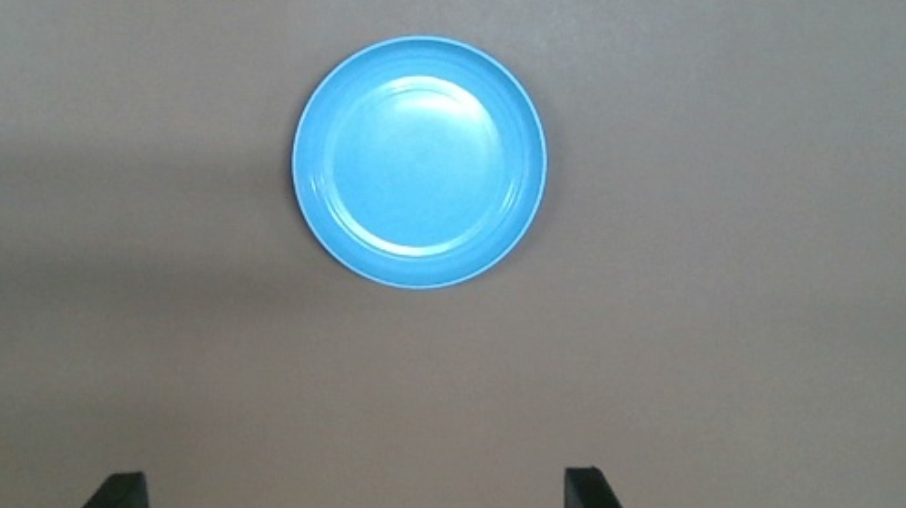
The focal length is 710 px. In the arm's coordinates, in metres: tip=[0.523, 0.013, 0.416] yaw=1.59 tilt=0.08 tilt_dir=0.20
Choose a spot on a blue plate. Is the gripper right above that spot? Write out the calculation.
Blue plate: at (422, 161)
Where the gripper would land: (379, 199)
Gap right in the image ≈ 0.035 m
Gap up in the image ≈ 0.030 m
Image right, in the arm's axes = (cos(yaw), sin(yaw)) = (cos(1.59), sin(1.59)) = (-0.019, 1.000)
Image up, in the arm's axes = (-sin(yaw), cos(yaw)) = (-1.000, -0.019)
Move = gap right * image right + gap up * image up = 0.035 * (-0.019, 1.000) + 0.030 * (-1.000, -0.019) = (-0.031, 0.034) m
Target = tip + move = (0.523, 0.013) + (-0.031, 0.034) = (0.492, 0.047) m
Distance to move = sqrt((-0.031)^2 + 0.034^2) = 0.046 m
Lined up (within 0.02 m)? 0.046 >= 0.02, so no
